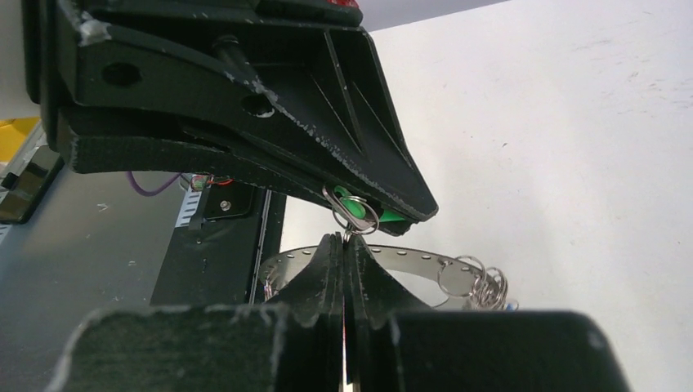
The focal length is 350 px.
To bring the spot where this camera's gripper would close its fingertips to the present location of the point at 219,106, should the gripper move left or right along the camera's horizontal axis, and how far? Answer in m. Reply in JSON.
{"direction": "left", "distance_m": 0.031}

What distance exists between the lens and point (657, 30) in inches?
17.11

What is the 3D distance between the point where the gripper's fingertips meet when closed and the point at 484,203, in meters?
0.275

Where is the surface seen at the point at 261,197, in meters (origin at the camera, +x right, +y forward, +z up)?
(-0.107, 0.470, -0.004)

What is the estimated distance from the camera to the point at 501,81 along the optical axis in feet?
1.524

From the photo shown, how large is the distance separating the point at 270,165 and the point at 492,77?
447 millimetres

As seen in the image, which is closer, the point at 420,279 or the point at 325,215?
the point at 420,279

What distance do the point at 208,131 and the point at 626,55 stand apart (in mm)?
530

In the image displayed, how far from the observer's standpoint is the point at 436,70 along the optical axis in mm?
509

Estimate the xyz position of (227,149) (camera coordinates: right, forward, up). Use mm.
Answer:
(-36, 112, 14)

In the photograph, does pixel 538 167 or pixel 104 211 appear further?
pixel 104 211

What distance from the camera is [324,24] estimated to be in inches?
4.94

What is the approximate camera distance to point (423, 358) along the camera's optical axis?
30 millimetres

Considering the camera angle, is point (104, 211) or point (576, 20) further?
point (104, 211)

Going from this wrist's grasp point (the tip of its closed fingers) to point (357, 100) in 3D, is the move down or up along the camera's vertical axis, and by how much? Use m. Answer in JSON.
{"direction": "up", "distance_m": 0.056}

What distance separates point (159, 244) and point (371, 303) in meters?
0.477

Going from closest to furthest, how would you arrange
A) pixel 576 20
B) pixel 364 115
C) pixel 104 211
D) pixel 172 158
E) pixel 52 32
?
pixel 52 32
pixel 172 158
pixel 364 115
pixel 576 20
pixel 104 211

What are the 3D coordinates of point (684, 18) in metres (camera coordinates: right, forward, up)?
(0.427, 0.433, 0.216)

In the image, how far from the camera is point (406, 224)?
0.141 m

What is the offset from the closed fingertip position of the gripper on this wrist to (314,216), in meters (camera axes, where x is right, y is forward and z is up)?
(-0.033, 0.281, -0.010)

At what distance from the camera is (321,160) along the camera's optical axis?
0.371ft

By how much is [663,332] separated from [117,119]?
0.387 metres

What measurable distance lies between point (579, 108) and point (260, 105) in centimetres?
43.9

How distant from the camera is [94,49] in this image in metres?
0.072

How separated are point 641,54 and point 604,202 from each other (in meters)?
0.224

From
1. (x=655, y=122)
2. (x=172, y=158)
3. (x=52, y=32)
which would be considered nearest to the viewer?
(x=52, y=32)

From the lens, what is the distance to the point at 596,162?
0.366 metres
